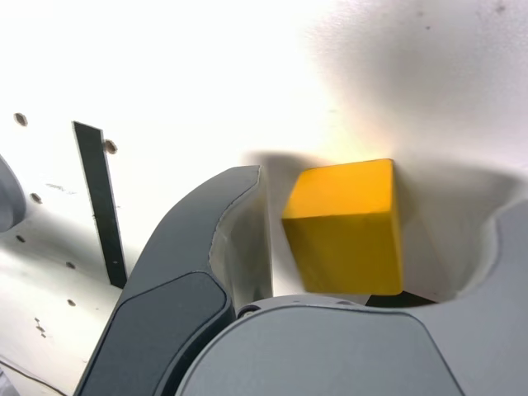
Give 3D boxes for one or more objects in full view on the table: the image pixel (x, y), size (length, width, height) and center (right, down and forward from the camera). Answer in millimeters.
yellow cube: [341, 224]; [40, 39, 43]; [36, 11, 136] mm

